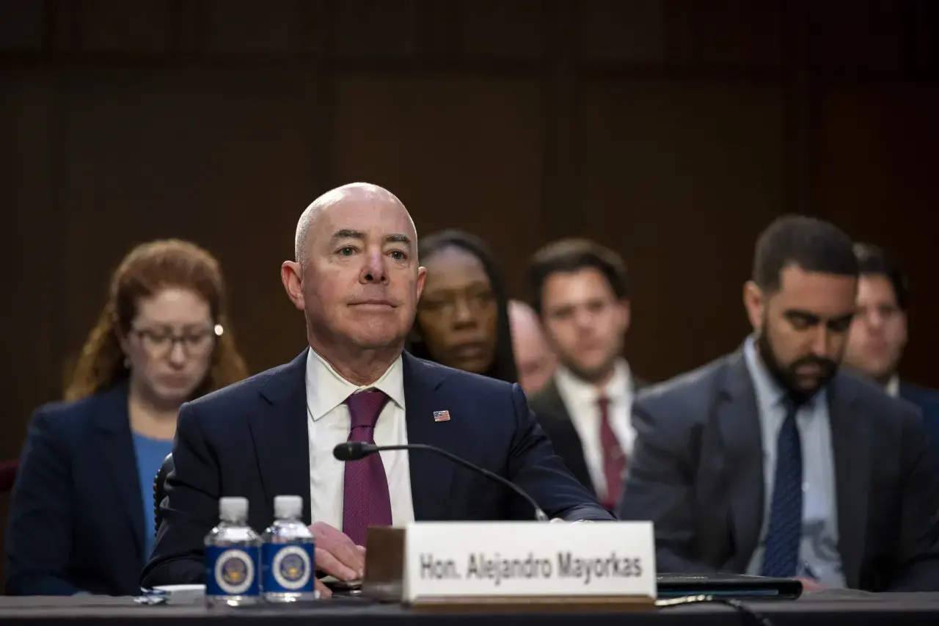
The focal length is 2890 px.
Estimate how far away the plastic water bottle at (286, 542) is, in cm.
428.1
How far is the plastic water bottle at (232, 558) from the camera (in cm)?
423.0
